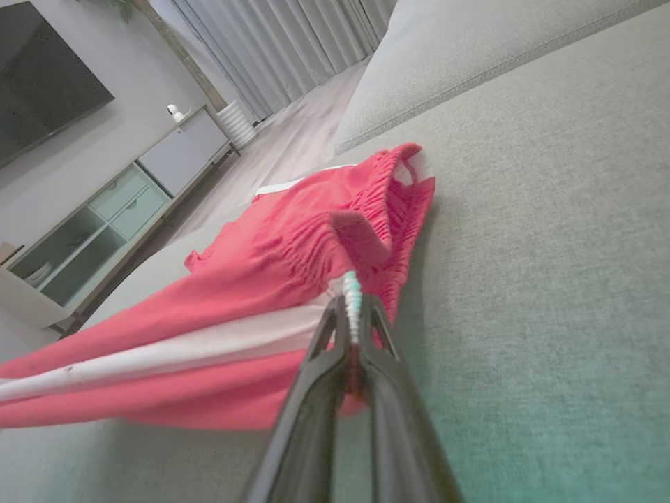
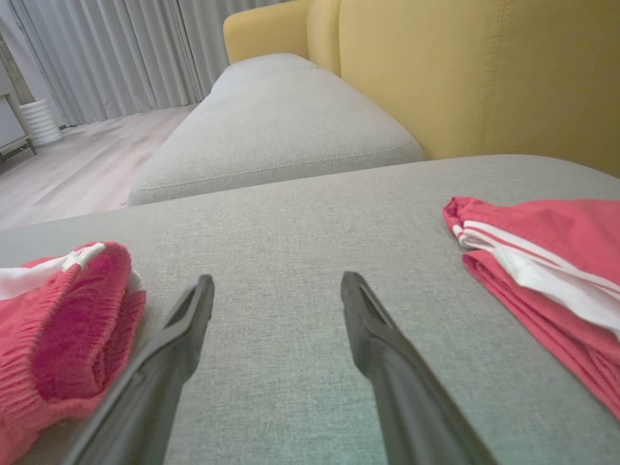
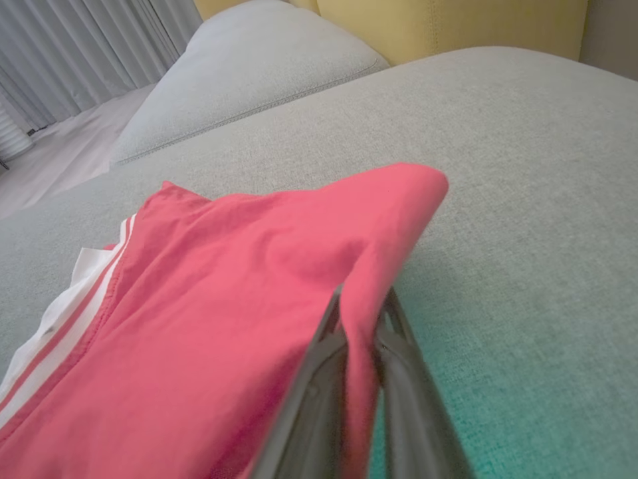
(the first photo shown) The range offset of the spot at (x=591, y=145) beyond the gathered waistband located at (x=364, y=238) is 4.9 centimetres.
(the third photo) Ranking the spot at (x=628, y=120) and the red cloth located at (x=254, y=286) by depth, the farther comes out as the spot at (x=628, y=120).
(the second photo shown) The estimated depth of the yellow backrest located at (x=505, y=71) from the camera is 47.4 centimetres.
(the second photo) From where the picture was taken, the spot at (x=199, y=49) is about 312.2 centimetres away.
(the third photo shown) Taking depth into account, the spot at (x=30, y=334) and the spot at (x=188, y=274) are 12.2 centimetres apart.
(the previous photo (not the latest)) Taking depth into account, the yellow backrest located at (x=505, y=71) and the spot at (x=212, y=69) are 333.7 centimetres apart.
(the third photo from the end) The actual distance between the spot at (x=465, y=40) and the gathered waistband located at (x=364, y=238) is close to 57.2 centimetres.
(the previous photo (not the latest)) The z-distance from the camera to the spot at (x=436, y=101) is 58.9 centimetres.
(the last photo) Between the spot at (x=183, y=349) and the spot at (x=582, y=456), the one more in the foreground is the spot at (x=582, y=456).
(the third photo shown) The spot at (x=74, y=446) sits 12.7 centimetres from the camera.
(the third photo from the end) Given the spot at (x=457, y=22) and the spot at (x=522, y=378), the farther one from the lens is the spot at (x=457, y=22).
